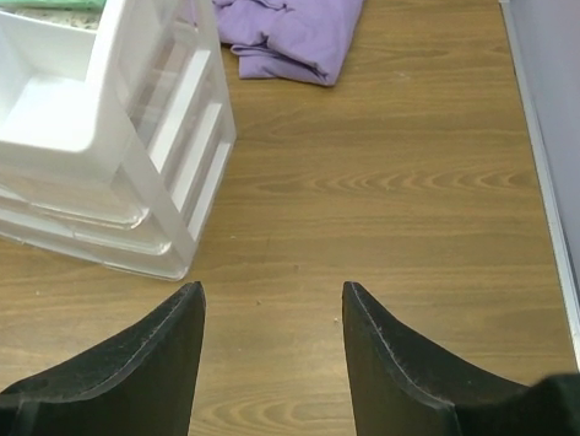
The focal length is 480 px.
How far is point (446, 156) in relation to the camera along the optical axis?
0.494 meters

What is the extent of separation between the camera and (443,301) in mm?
435

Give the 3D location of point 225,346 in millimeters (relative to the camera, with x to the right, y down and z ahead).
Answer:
(-57, 113, 420)

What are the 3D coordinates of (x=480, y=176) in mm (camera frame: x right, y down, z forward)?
(192, -42, 485)

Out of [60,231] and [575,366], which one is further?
[575,366]

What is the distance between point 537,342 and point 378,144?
0.785 ft

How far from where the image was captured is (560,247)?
1.522 feet

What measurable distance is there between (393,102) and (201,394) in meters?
0.350

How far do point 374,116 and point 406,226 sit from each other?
12.8cm

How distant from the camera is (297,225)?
465mm

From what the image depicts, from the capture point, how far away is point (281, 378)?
40.9 centimetres

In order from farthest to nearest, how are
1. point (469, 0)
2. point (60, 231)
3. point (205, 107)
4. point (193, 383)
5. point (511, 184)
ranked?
point (469, 0), point (511, 184), point (205, 107), point (60, 231), point (193, 383)

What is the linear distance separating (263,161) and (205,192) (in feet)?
0.232

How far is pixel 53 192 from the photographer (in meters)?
0.295

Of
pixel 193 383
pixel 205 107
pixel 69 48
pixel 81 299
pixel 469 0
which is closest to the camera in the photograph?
pixel 193 383

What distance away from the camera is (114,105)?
24.7 centimetres

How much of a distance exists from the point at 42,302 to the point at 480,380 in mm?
446

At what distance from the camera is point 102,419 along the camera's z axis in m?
0.070

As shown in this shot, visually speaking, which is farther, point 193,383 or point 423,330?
point 423,330

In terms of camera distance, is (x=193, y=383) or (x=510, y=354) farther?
(x=510, y=354)

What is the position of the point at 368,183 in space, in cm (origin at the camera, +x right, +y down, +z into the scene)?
(7.8, -3.4, 48.2)

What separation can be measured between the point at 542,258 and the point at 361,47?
29.7 centimetres

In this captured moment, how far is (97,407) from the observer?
0.225 feet
